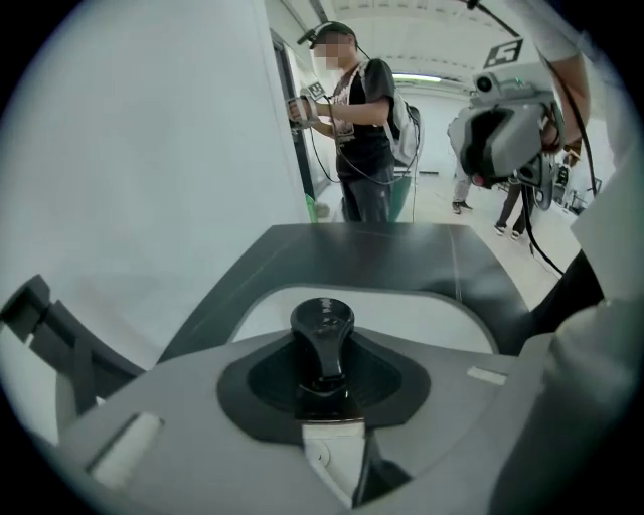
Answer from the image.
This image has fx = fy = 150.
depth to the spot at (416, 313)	16.5 cm.
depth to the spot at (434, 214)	174.6 cm.
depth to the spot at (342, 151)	60.5 cm.
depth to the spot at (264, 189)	36.8 cm.
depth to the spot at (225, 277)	25.6 cm.
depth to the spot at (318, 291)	21.1 cm.
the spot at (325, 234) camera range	31.6 cm.
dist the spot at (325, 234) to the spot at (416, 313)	22.0 cm.
